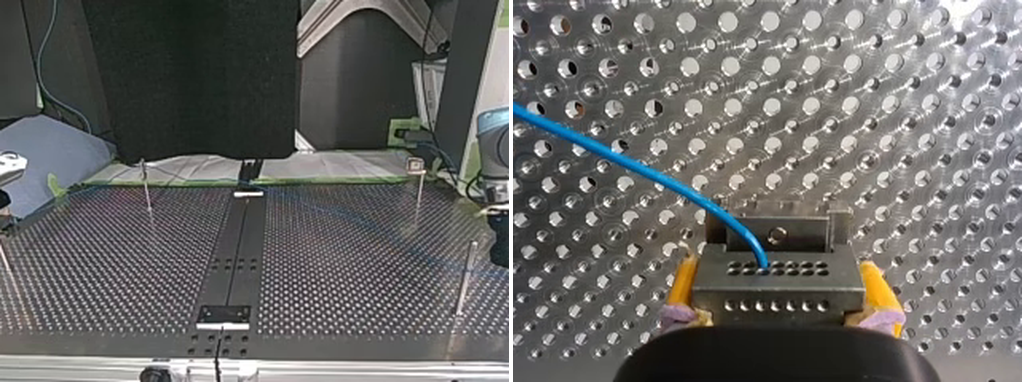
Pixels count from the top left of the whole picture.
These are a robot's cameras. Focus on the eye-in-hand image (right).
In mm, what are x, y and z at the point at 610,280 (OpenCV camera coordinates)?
(-91, 52, 279)

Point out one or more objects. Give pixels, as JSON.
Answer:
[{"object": "grey connector", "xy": [776, 287]}]

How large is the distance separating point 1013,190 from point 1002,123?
0.04m

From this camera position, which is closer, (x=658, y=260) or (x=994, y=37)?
(x=994, y=37)

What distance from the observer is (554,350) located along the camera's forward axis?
29.7cm

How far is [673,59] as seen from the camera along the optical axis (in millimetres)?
237

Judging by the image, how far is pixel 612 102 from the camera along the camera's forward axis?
244 millimetres

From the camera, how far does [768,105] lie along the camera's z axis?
0.802 ft

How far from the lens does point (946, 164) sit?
0.25 metres

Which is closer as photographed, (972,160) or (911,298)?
(972,160)

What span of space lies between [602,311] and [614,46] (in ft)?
0.50

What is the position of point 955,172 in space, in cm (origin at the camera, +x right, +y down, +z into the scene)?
(10.1, -1.0, 25.6)

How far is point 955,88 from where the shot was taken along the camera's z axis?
241 millimetres

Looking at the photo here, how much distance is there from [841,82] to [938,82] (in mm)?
48

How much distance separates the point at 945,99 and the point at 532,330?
0.888 ft

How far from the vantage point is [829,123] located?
247mm

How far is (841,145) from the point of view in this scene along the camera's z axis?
251 millimetres
